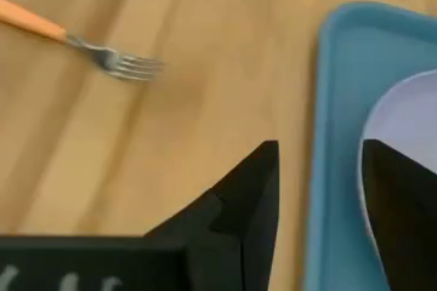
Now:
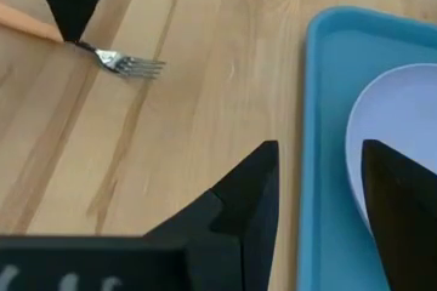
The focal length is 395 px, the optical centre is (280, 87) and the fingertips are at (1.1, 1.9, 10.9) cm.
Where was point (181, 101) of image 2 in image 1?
[182, 104]
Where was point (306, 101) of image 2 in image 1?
[318, 107]
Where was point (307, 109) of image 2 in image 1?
[319, 116]
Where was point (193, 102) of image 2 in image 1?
[196, 105]
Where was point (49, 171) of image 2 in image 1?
[37, 181]
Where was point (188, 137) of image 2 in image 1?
[190, 143]
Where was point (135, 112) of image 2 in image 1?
[132, 116]
